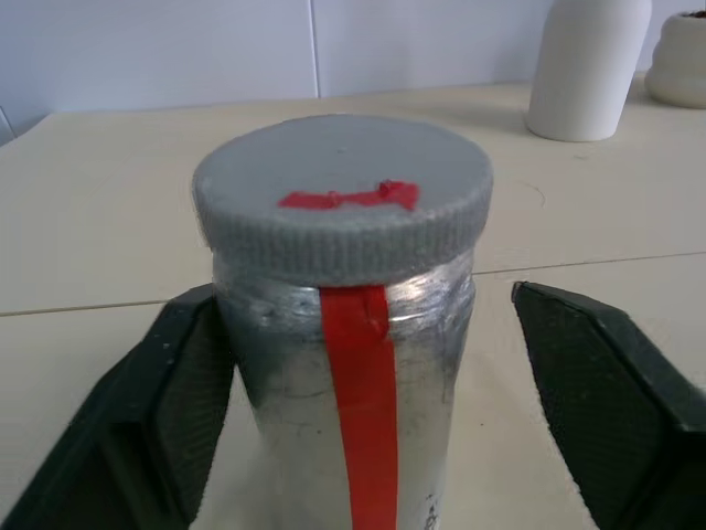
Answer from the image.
- How far off is the jar at (355,420) from whoever took this picture? Answer in a sentence. If it isn't there, say none.
- Measured from the camera, the jar at (355,420) is 7.1 centimeters away.
- How far away does the grey lid at (341,188) sit from the point where this was shot? Answer in a sentence. If it isn't there, say none.
- From the lens, the grey lid at (341,188) is about 6.3 centimeters away.
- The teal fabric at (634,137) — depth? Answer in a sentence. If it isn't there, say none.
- none
- Any idea how far the spot at (563,25) is from the spot at (221,203)? Answer in a sentence.
- Taking depth into account, the spot at (563,25) and the spot at (221,203) are 38.2 centimeters apart.
- Tell me how far into the scene the spot at (428,389) sits, measured from the camera. Answer in a sentence.
- The spot at (428,389) is at a depth of 7.3 centimeters.
